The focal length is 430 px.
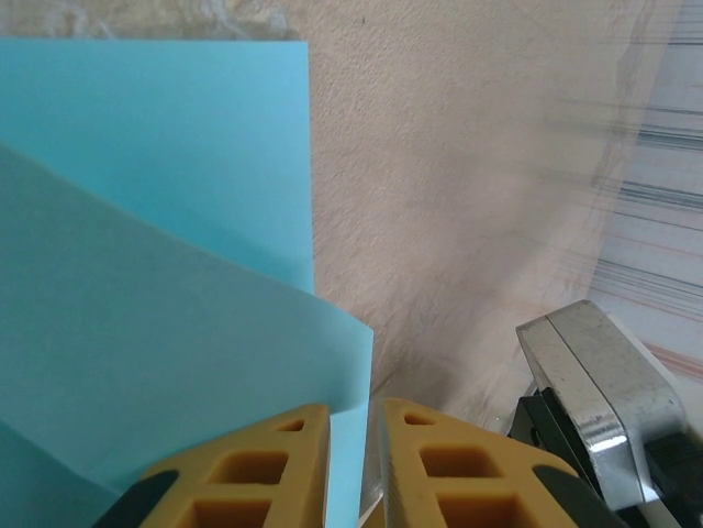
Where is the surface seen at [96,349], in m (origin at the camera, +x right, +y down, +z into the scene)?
(-0.041, 0.014, 0.069)

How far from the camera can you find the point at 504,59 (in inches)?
5.85

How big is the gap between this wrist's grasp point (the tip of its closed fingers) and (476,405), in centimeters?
20.5

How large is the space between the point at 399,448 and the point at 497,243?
15.4 cm

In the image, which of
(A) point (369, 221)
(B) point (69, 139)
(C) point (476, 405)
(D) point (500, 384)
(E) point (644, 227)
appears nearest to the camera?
(B) point (69, 139)

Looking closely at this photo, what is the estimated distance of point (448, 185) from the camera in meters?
0.14

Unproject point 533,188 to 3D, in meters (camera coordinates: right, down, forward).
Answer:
(0.098, -0.038, 0.225)

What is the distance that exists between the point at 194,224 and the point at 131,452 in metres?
0.04

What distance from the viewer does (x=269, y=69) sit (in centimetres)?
7.4

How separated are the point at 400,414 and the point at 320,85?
6.6cm

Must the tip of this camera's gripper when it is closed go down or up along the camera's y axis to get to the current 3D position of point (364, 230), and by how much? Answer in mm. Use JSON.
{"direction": "up", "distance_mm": 42}

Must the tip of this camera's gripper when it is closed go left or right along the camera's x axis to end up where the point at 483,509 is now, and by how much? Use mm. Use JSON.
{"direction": "right", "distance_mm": 18}

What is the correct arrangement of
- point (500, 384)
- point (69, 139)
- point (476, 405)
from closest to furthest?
point (69, 139)
point (476, 405)
point (500, 384)

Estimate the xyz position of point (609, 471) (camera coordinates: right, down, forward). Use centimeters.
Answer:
(6.2, 5.0, 10.1)

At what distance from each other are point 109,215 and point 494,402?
311mm

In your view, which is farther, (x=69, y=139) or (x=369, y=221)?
(x=369, y=221)

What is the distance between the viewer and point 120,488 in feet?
0.23

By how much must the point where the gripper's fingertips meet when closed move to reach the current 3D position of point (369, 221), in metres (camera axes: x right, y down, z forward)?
(0.005, -0.045, 0.020)

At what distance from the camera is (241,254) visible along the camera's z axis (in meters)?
0.09

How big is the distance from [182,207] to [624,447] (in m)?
0.11

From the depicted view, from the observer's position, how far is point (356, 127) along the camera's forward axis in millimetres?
98

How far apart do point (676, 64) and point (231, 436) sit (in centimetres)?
63.2

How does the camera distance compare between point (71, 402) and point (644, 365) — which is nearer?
point (71, 402)

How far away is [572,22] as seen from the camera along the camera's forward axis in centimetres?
19.3

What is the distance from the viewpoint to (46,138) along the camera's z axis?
5.8 cm

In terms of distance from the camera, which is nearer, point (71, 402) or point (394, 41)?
point (71, 402)

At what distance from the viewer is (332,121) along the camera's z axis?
0.09m
